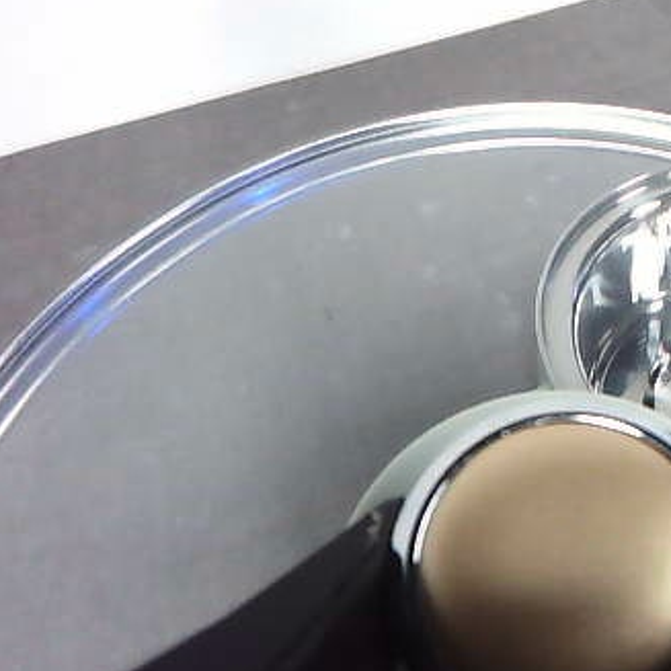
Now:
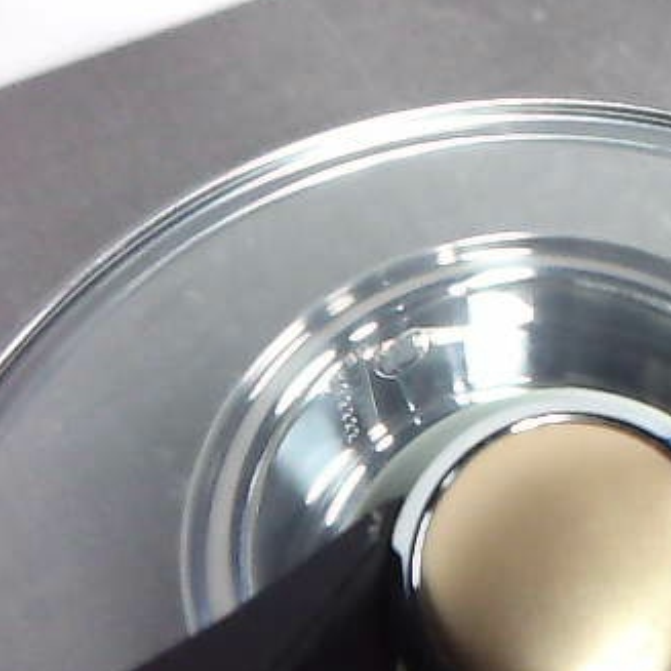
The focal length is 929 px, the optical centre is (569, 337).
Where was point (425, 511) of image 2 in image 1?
moved
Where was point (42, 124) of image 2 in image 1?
[441, 73]
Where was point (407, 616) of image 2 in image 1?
on the gripper
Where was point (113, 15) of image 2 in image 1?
[501, 0]
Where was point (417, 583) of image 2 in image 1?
moved
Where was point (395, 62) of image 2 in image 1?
out of view
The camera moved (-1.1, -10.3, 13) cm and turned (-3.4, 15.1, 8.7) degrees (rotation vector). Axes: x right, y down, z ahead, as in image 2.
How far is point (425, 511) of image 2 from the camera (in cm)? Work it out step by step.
In image 1: it moved, so can't triangulate
Depth ≈ 11.0 cm
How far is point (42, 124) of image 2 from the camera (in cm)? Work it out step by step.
In image 1: (441, 73)
Lens distortion: small
Without the rotation = (441, 73) rotated by (3.4, -15.1, -8.7) degrees = (123, 32)
Shift in y = 32 - 124 = -92 px
Pixels from centre = 32 - 337 = -305 px
Depth = (focal length × move down - pixels from centre × move ahead) / shift = (929 × (-10.3) - (-305) × 13) / (-92) = (-9568.7 - (-3965)) / (-92) = -5603.7 / (-92) = 60.9 cm
